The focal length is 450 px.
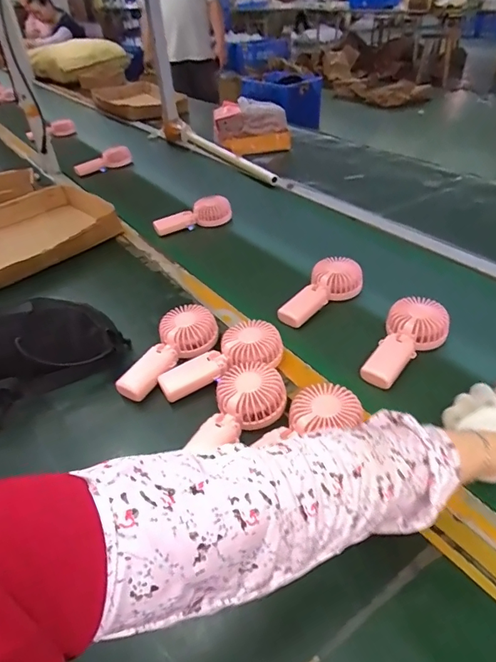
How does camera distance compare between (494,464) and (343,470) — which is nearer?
(343,470)

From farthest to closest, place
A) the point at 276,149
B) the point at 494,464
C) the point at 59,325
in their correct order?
the point at 276,149 > the point at 59,325 > the point at 494,464

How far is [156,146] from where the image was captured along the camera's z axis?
1.462m

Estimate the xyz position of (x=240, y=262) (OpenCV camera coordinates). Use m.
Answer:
(-0.019, -0.165, 1.085)

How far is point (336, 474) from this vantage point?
12.54 inches

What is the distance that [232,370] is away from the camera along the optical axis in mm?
586

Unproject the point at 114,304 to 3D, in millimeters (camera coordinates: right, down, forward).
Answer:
(-225, -44, 754)

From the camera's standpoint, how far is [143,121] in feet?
5.369

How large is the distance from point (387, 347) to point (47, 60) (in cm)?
198.7

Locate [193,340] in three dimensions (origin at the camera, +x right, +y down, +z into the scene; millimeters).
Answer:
(-82, 14, 664)

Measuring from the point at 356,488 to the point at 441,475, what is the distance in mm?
90

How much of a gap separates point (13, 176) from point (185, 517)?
41.94 inches

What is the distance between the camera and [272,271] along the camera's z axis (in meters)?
1.105

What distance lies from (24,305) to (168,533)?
1.821 ft

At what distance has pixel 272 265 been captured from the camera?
3.603ft

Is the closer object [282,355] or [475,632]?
[475,632]

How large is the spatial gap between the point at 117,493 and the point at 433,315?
21.93 inches

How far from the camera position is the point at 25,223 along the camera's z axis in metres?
1.031

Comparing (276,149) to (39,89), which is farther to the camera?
(39,89)

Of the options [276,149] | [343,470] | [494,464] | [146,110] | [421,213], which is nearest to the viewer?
[343,470]

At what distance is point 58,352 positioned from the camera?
0.606 metres

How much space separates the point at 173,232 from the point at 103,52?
1.337 metres

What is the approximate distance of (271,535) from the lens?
277mm
